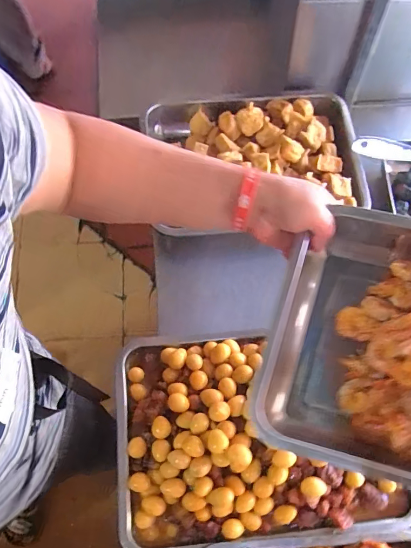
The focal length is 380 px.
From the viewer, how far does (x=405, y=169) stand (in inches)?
27.80

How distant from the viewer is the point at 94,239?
1.587m

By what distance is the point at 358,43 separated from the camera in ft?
2.469

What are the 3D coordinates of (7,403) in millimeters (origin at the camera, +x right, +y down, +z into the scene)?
(-127, 89, 242)

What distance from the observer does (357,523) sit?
1.306 feet

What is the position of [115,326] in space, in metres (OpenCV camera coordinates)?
(-0.312, 0.226, 1.391)

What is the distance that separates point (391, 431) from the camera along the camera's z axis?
336 millimetres

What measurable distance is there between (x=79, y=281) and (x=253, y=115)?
0.977 m

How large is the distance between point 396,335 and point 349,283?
0.087 metres

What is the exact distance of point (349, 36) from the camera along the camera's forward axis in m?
0.747

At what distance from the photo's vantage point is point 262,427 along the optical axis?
33.5cm

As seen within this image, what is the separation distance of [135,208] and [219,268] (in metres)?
0.239

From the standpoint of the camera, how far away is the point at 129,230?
5.143 feet

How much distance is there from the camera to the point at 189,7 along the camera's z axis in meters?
0.973

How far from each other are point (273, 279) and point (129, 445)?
1.124ft

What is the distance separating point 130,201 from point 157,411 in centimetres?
25.1

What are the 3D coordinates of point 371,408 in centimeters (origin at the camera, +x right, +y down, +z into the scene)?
(17.2, 14.3, 35.4)

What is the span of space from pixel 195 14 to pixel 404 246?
0.768 m
